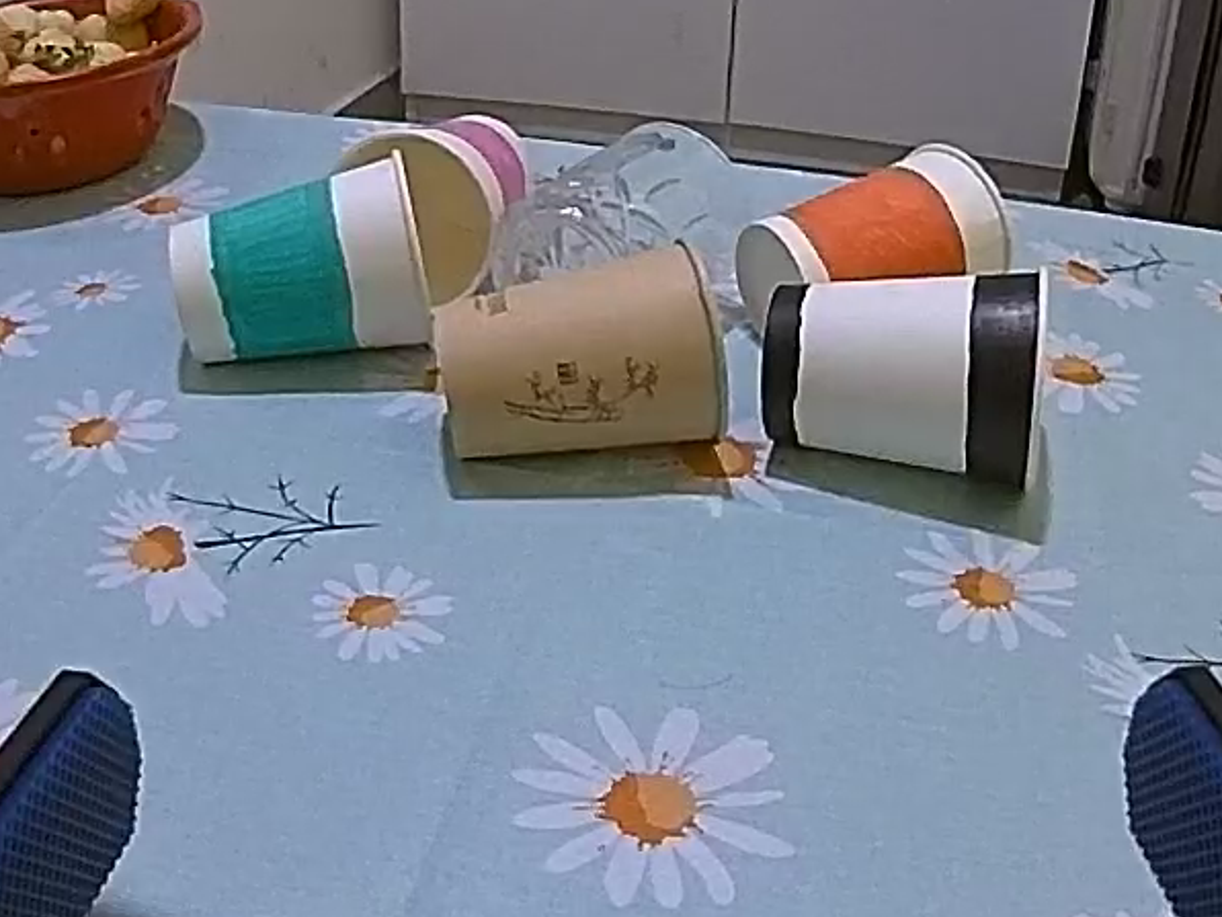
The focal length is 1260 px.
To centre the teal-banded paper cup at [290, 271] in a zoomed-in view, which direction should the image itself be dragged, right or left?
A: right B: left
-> A
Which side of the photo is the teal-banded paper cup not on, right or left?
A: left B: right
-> B
